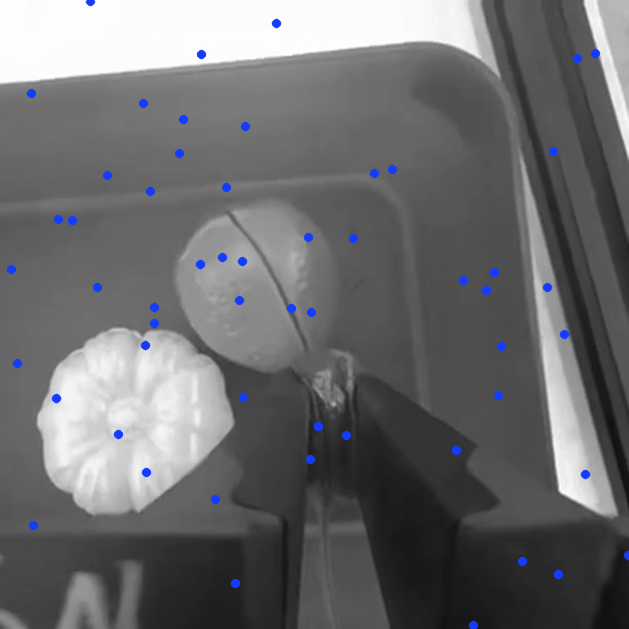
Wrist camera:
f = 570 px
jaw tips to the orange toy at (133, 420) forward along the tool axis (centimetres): 2.9
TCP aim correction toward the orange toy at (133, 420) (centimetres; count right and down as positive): -4.4, 2.0
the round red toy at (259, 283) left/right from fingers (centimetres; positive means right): -1.2
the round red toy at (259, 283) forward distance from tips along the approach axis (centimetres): 4.4
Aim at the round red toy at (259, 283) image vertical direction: up
